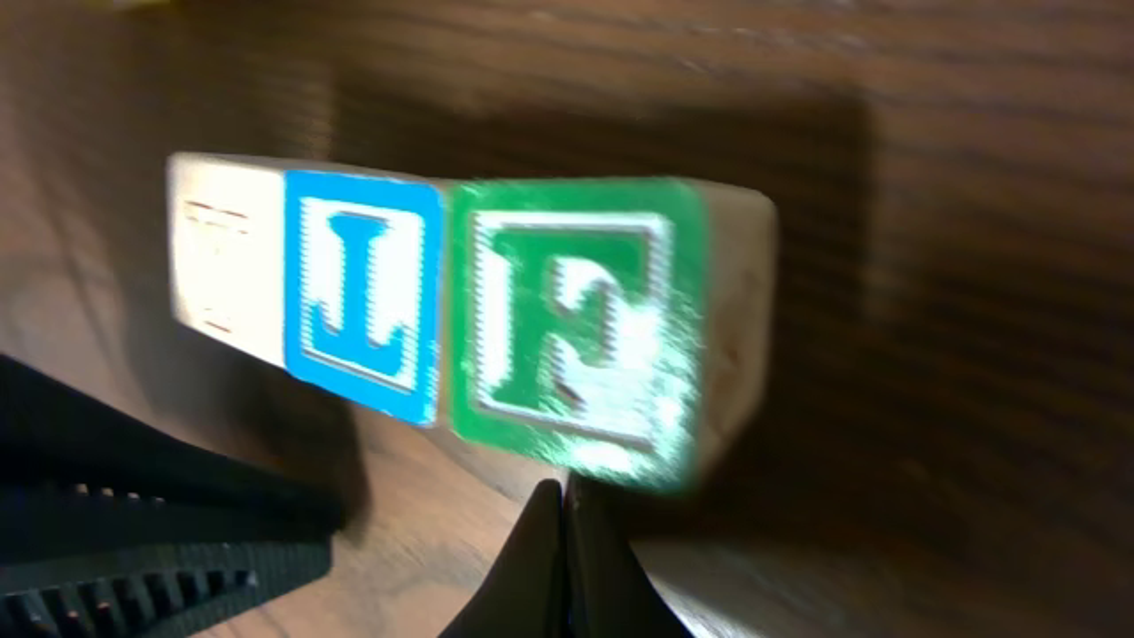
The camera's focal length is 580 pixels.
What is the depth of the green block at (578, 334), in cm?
5.8
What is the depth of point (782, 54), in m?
0.072
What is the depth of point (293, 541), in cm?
11.5
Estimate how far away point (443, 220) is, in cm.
6.4
